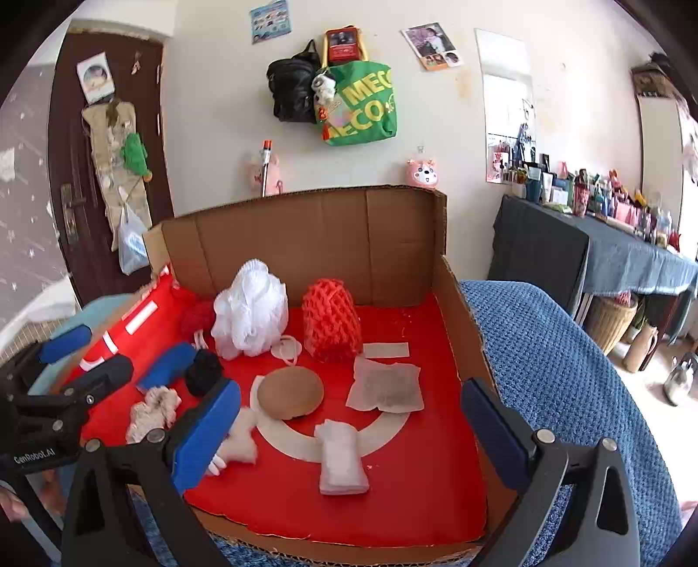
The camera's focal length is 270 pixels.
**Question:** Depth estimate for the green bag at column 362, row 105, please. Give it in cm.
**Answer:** 85.0

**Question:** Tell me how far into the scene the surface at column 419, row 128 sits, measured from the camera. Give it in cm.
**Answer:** 100.3

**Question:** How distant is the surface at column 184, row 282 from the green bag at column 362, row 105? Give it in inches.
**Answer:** 37.8

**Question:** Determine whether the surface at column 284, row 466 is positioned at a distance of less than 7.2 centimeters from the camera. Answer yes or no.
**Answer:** No.

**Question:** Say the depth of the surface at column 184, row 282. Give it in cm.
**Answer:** 33.0

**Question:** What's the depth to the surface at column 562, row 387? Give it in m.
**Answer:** 0.176

